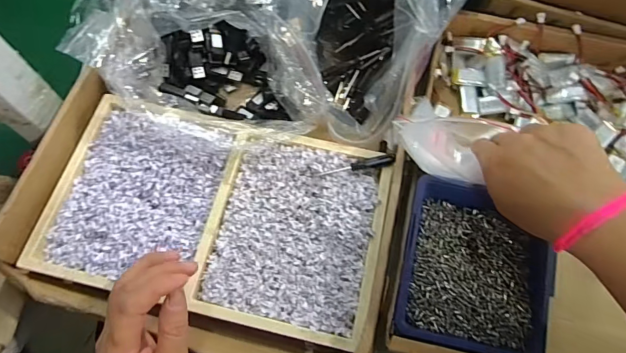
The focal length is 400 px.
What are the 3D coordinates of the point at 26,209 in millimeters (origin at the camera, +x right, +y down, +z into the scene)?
(-271, 31, 373)

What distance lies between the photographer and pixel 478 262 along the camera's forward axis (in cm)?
37.0

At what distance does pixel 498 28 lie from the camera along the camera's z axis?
1.492 feet

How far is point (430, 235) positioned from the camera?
373 mm

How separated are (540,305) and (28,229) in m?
0.466

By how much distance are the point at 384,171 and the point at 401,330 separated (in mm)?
154

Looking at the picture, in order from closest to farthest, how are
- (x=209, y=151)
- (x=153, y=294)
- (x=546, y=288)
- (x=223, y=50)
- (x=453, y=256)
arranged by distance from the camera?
(x=153, y=294) < (x=546, y=288) < (x=453, y=256) < (x=209, y=151) < (x=223, y=50)

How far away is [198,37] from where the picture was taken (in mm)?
470

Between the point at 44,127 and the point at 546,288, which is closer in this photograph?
the point at 546,288

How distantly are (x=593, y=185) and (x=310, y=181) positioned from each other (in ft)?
0.806

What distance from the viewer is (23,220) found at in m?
0.372

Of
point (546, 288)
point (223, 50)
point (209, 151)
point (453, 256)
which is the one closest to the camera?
point (546, 288)

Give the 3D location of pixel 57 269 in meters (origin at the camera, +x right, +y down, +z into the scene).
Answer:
(-0.242, 0.087, 0.374)

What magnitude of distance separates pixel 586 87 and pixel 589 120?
0.121 ft

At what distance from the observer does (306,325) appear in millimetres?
355

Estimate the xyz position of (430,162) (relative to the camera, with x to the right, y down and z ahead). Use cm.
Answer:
(10.5, -1.2, 35.8)

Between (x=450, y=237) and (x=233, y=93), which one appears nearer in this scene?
(x=450, y=237)

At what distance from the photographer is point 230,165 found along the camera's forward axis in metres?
0.412

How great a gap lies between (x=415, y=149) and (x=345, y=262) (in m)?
0.123

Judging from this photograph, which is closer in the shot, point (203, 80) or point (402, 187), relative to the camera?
point (402, 187)

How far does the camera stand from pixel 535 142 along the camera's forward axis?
0.282m

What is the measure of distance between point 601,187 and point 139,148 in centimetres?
39.2

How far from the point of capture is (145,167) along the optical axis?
408 mm
